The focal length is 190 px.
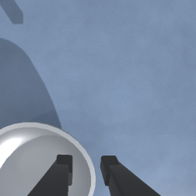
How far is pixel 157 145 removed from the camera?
0.504 feet

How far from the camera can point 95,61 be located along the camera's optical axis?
0.461ft

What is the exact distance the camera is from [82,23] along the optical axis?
0.137 m

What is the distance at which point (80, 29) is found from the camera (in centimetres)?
13.7

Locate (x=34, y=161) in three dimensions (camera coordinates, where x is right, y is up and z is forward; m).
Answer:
(-0.048, -0.049, 0.137)

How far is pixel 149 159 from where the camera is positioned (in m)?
0.154

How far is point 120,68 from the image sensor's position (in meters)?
0.144

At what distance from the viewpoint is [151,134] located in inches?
5.98

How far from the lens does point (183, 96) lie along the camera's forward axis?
15.3 cm

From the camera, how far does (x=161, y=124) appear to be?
152 millimetres
